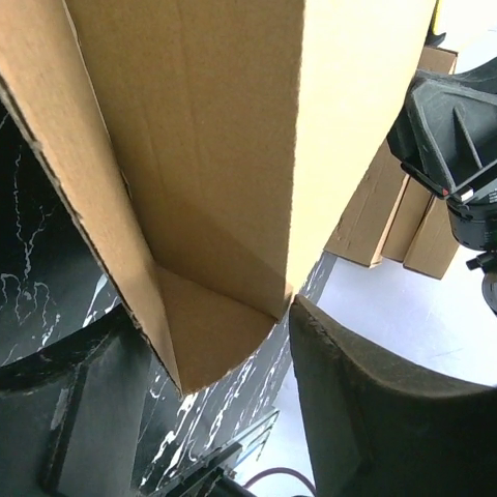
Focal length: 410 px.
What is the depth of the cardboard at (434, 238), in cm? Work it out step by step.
Physical size ≈ 5.2 cm
Opposite edges: (417, 231), (456, 249)
Size in the image = √((456 - 417)² + (249 - 231)²) = 43 px
Depth = focal length × physical size / size in the image = 410 × 5.2 / 43 = 49.6 cm
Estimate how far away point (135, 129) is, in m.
0.09
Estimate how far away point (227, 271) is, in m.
0.12
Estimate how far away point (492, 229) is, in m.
0.34
